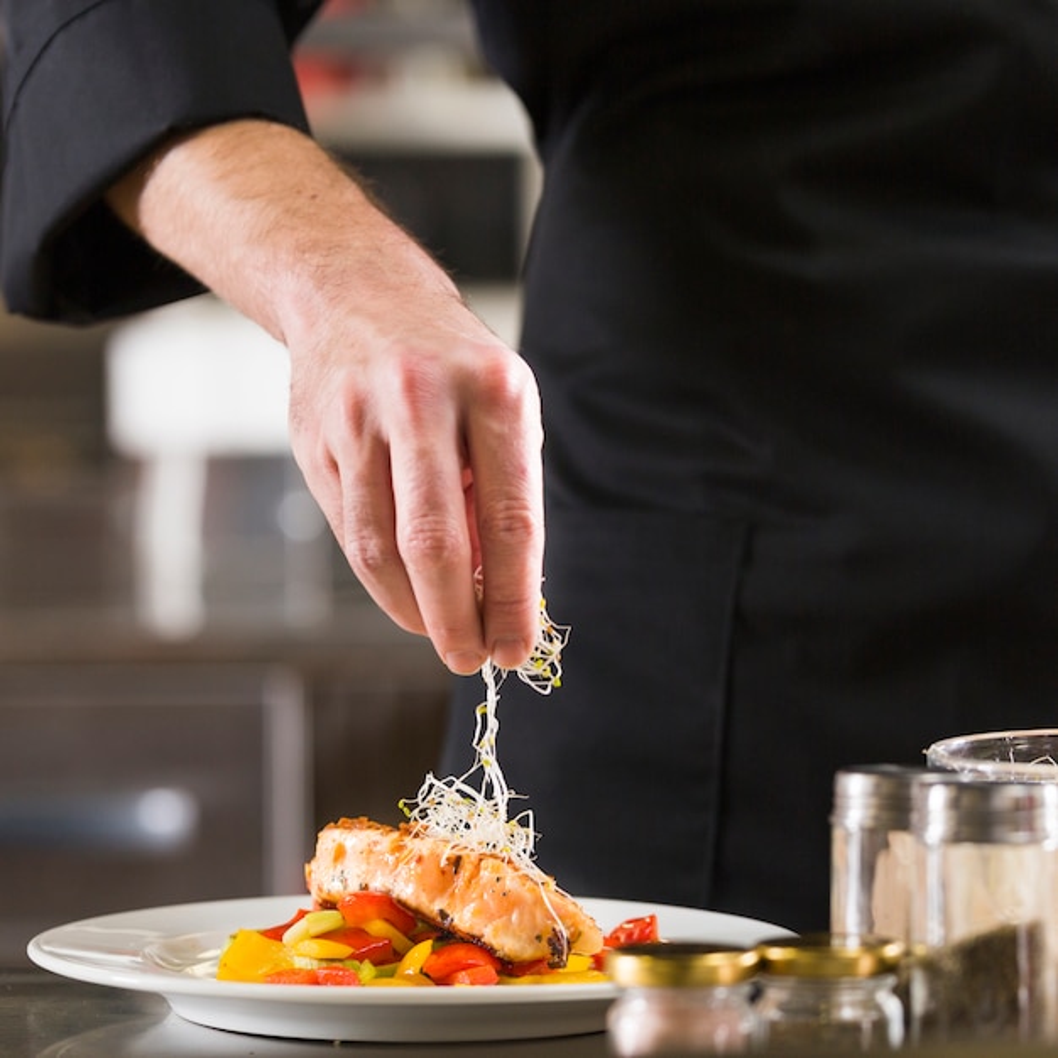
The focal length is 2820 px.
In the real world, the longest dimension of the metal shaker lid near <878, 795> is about 3.9 cm.
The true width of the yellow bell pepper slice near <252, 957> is 2.1 cm.
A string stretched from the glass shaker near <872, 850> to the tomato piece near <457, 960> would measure 26.2 cm.
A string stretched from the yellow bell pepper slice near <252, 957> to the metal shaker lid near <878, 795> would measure 32.1 cm.
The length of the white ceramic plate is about 27.9 cm.
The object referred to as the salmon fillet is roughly 12.2 cm long.
